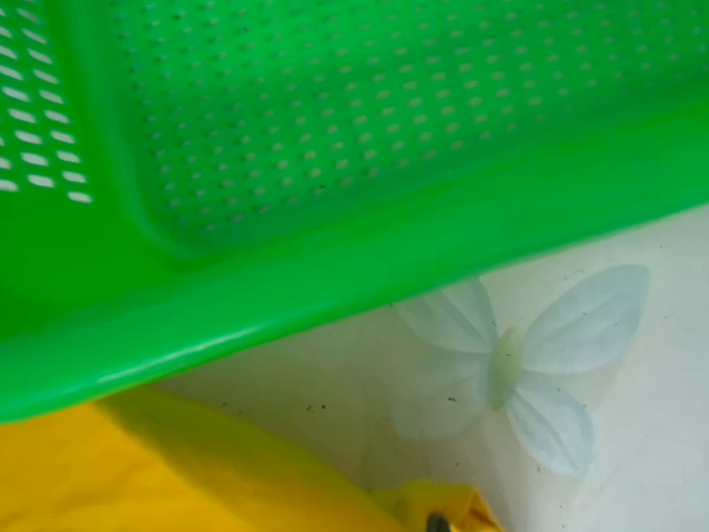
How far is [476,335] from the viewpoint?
0.554ft

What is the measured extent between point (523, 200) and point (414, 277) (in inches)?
0.96

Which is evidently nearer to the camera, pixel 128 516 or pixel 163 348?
pixel 163 348

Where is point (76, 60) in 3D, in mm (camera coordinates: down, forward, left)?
(-73, 190, 103)

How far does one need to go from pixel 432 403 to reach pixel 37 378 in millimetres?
126

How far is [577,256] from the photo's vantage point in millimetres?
164

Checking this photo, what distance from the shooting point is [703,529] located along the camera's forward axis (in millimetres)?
148

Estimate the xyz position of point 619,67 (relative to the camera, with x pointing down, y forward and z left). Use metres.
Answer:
(-0.075, 0.162, -0.107)

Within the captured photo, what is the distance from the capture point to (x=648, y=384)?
155mm

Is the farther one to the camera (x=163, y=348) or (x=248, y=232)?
(x=248, y=232)

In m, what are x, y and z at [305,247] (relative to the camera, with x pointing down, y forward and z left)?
(-0.003, 0.085, 0.009)

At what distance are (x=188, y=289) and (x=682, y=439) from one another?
188 mm

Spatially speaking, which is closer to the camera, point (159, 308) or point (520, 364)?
point (159, 308)

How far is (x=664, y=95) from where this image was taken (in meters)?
0.159

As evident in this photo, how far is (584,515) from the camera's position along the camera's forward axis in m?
0.157

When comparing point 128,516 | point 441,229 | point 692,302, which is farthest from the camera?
point 128,516

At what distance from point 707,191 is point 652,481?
0.450ft

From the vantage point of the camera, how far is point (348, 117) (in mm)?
179

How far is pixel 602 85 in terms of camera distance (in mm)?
163

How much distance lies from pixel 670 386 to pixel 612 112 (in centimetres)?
10.7

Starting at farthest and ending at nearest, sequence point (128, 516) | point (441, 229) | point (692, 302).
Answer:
1. point (128, 516)
2. point (692, 302)
3. point (441, 229)

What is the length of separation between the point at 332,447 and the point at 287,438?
0.019 m

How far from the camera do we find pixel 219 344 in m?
0.084
